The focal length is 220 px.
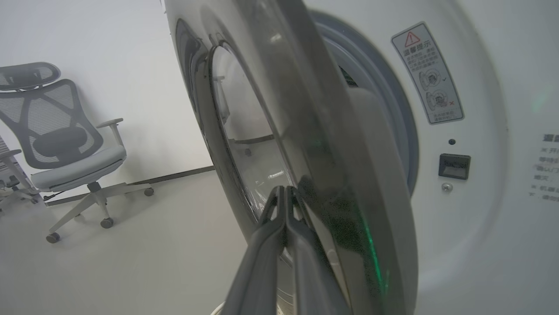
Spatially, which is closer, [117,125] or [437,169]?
[437,169]

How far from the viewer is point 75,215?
51.63 inches

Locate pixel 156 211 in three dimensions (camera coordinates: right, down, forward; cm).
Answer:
(-71.1, 31.9, 121.5)

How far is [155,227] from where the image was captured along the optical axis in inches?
41.65

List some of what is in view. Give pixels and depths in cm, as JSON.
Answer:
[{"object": "latch socket", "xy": [454, 166], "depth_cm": 17.5}, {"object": "grey office chair", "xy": [66, 144], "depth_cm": 135.8}]

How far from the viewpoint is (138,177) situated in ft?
5.514

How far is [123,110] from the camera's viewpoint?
1.478 m

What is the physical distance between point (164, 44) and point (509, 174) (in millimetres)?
1642

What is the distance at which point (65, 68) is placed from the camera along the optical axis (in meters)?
1.352

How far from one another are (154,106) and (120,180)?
2.325ft

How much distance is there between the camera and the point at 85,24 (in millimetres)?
1264

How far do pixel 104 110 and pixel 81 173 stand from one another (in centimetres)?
56.7

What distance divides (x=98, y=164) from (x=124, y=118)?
0.458m

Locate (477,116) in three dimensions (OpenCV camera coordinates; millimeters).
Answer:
(138, -28, 146)

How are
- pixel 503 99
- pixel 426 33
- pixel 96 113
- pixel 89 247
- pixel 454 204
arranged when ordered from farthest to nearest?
pixel 96 113
pixel 89 247
pixel 454 204
pixel 426 33
pixel 503 99

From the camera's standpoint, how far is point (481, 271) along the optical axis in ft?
0.563

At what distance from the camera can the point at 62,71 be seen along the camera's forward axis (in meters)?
1.359

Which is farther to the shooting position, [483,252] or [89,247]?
[89,247]
